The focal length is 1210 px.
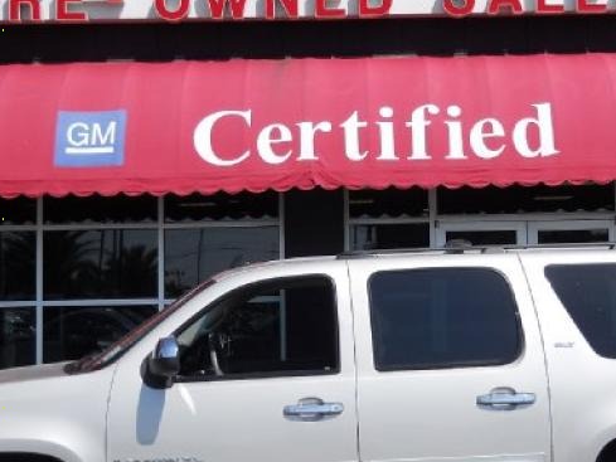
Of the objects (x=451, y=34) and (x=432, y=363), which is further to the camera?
(x=451, y=34)

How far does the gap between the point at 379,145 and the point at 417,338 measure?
5.17 m

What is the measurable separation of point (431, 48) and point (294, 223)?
2344 millimetres

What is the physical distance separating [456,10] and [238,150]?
2841mm

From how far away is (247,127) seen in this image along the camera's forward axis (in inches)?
459

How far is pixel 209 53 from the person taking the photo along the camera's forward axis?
12887mm

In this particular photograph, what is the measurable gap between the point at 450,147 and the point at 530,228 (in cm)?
188

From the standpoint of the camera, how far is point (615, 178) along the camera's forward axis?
11.2 metres

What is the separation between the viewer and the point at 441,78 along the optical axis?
1200cm

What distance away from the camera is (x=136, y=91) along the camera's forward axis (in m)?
12.1

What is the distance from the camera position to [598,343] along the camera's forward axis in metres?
6.44

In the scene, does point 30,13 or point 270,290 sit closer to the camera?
point 270,290

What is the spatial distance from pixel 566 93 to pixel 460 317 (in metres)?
5.78

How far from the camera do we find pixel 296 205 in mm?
12604

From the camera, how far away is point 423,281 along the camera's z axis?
21.8 ft

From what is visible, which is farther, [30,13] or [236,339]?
[30,13]

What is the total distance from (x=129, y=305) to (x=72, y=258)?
2.59 ft

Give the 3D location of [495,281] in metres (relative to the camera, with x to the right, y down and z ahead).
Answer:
(1.03, 0.28, 6.62)

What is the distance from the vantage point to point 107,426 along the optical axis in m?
6.37

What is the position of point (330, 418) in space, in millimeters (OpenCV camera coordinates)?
(119, 977, 6303)

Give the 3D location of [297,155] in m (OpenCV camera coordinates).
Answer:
(-0.09, -0.71, 11.43)
